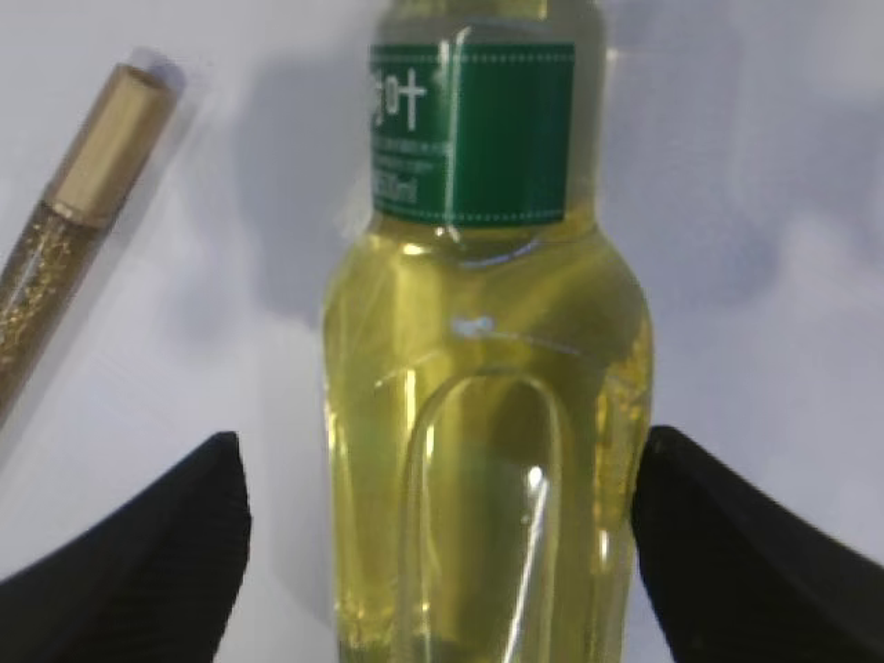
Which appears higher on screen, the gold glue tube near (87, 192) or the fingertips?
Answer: The gold glue tube near (87, 192).
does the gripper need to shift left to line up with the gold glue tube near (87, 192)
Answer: Yes.
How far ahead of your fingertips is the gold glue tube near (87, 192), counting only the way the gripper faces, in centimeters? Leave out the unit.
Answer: 4.2
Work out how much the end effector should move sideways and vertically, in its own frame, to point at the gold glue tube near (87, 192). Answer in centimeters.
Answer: left by 7.2, then up by 3.6
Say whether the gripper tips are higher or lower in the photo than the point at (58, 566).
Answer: Higher.
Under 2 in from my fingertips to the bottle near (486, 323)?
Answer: Yes.
